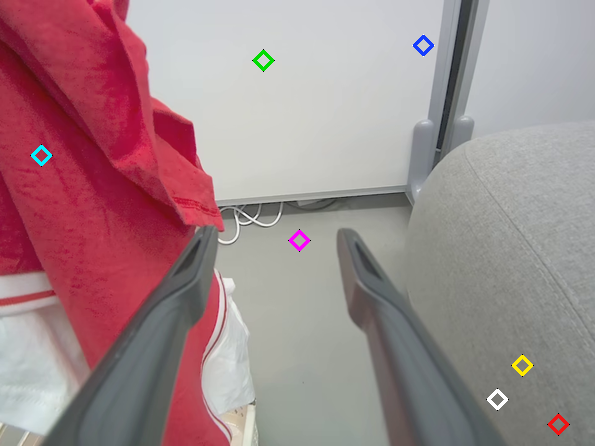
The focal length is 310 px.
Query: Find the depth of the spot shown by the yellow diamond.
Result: 0.208 meters
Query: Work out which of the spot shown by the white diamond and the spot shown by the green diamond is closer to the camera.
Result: the spot shown by the white diamond
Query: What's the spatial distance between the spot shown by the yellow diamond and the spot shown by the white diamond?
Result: 0.039 meters
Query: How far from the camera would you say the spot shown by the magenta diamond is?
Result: 0.771 meters
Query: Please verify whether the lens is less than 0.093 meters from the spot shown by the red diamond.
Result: nope
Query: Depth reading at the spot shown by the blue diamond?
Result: 0.565 meters
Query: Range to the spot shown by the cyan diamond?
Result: 0.113 meters
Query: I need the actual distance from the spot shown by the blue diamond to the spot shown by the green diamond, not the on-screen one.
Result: 0.300 meters
